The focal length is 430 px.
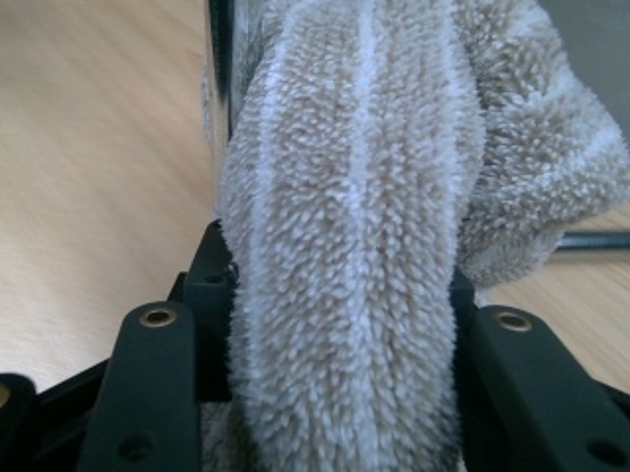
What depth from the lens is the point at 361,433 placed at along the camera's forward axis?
0.062m

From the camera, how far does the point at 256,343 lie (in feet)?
0.224

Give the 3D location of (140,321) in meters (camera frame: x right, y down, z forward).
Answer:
(-0.029, 0.014, 0.068)

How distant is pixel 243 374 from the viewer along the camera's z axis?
0.070 meters

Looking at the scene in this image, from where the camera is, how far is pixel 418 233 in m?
0.068

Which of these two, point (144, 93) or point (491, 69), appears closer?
point (491, 69)

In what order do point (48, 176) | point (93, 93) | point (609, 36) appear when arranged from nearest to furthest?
point (48, 176) < point (93, 93) < point (609, 36)

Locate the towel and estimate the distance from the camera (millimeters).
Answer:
(351, 225), 67 millimeters

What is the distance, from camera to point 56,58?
172mm

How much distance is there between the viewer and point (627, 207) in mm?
176

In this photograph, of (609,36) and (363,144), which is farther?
(609,36)

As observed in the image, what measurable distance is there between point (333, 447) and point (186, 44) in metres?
0.185

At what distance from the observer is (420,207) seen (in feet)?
0.227

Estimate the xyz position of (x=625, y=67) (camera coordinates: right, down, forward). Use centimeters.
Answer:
(15.6, -8.5, 23.1)

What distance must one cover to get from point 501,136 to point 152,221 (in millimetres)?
105

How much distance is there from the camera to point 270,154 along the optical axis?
0.232 feet

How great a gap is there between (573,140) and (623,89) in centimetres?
17.6

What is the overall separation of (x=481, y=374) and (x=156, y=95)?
15.7 cm
